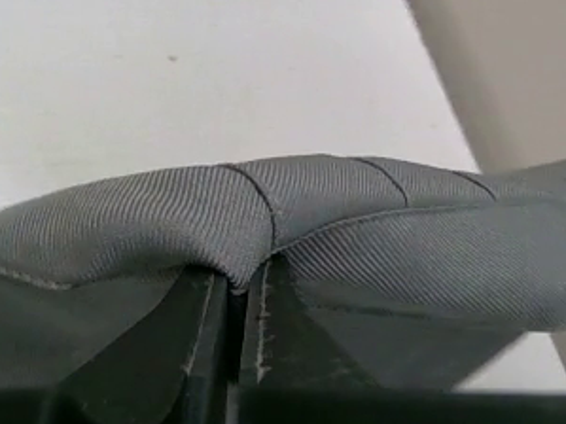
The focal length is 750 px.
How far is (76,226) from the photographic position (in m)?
0.133

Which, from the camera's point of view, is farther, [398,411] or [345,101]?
[345,101]

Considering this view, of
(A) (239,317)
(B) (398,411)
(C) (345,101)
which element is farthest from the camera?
(C) (345,101)

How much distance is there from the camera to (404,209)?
0.512ft

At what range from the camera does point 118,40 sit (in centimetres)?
67.3

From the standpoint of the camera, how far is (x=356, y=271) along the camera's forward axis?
0.146 metres

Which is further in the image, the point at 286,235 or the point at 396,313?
the point at 396,313

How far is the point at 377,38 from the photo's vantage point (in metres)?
0.889

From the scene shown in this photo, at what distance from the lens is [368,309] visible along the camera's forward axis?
0.153 m

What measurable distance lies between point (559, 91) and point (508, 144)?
0.297 ft

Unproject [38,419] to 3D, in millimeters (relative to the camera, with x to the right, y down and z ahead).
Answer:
(-13, 11, 40)

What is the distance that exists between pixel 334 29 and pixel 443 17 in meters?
0.186

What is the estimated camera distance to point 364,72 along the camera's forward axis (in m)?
0.853

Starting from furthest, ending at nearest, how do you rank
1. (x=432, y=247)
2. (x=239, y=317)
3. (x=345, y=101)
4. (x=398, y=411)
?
(x=345, y=101) > (x=432, y=247) > (x=239, y=317) > (x=398, y=411)

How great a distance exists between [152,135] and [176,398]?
0.596 metres

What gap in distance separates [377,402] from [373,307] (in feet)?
0.392

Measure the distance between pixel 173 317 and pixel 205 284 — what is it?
15 millimetres

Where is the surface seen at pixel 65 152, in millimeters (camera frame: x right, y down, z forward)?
(-178, -49, 602)

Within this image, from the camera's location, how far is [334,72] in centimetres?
82.2

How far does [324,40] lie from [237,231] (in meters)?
0.734

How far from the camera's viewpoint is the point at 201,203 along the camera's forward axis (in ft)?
0.417

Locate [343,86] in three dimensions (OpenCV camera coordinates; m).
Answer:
(0.067, -0.140, 0.825)
